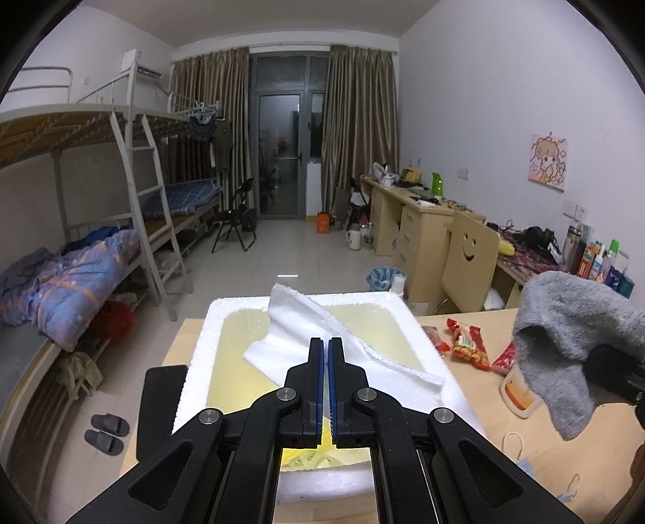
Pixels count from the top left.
Does the spot at (234, 240) sit beyond the 20 feet mark from the camera? Yes or no?
No
Is the white cloth @ (323, 331) further away from the camera than the white foam box @ (226, 319)? Yes or no?
No
Given the spot at (405, 198) and the spot at (373, 121), return the one closer to the camera. Tell me briefly.
Closer: the spot at (405, 198)
How much distance separates the camera from the spot at (339, 200)? Answer in a sentence.
It's 9.7 feet away.
What's the camera depth reading for the spot at (231, 107)? Answer in a sentence.
I'd estimate 8.6 feet.
Estimate the true distance between the white foam box @ (226, 319) and the white cloth @ (323, 331). Tell me briefly.
About 0.4 feet.
Tell me how far into the scene the spot at (319, 79) sits, measured from the camera. Tell me briefly.
Looks like 8.8 feet.
